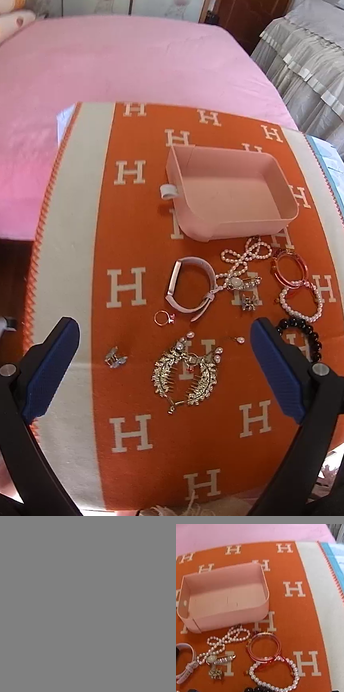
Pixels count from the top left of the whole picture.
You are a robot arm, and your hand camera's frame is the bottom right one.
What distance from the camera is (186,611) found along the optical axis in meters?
0.346

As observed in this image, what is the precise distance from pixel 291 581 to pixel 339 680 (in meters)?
0.238

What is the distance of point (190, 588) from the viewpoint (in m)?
0.384

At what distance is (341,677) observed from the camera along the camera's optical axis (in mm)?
251

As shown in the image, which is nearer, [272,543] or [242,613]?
[242,613]

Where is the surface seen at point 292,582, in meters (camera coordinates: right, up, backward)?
(0.074, 0.060, -0.393)

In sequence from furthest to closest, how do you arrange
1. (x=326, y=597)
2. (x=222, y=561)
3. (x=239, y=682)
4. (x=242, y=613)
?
(x=222, y=561) > (x=326, y=597) > (x=242, y=613) > (x=239, y=682)

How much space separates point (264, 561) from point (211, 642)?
0.254 metres

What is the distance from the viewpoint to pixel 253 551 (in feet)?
1.580

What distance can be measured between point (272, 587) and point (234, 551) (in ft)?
0.629

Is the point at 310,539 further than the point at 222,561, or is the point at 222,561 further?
the point at 310,539

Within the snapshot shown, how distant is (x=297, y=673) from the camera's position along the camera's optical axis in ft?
0.850

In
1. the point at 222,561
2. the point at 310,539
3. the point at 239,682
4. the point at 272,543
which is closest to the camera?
the point at 239,682

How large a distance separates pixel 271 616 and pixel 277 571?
135 millimetres

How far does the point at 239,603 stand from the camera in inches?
14.16

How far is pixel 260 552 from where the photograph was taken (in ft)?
1.563

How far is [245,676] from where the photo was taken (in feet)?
0.869

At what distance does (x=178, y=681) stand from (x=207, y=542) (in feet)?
2.357

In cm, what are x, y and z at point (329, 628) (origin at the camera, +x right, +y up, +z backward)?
(13.4, -3.5, -31.3)

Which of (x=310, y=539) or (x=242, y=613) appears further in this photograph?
(x=310, y=539)

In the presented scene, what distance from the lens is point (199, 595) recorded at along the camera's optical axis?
384 mm

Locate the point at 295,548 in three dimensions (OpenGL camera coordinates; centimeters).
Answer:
(10.1, 18.0, -48.6)

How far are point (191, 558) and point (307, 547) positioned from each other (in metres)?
0.346
